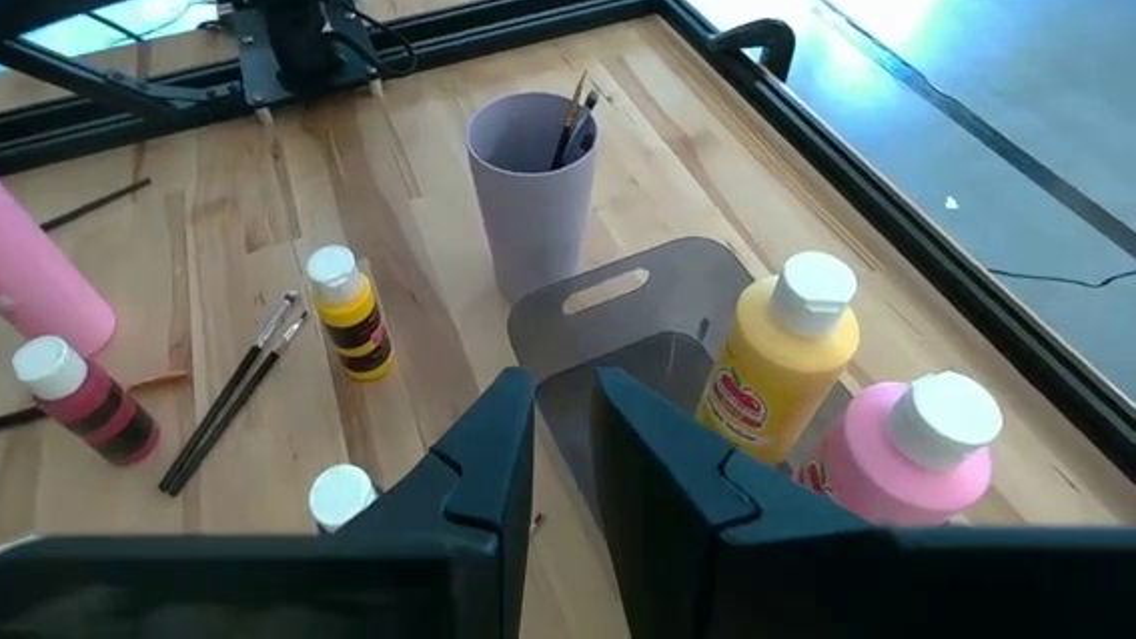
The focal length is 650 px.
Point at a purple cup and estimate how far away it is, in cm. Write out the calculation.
Location: (531, 197)
Edge pixels: (480, 204), (592, 182)
Size in the image = sqrt((592 - 480)^2 + (204 - 182)^2) = 114 px
Actual size: about 6.5 cm
Distance = focal length * actual size / size in the image = 650 * 6.5 / 114 = 37.1 cm
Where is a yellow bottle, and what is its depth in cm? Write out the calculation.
Location: (790, 347)
Edge pixels: (735, 320), (834, 381)
Size in the image = sqrt((834 - 735)^2 + (381 - 320)^2) = 116 px
Actual size: about 4.4 cm
Distance = focal length * actual size / size in the image = 650 * 4.4 / 116 = 24.7 cm
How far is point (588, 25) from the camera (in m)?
0.661
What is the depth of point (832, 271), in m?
0.244
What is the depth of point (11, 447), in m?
0.398
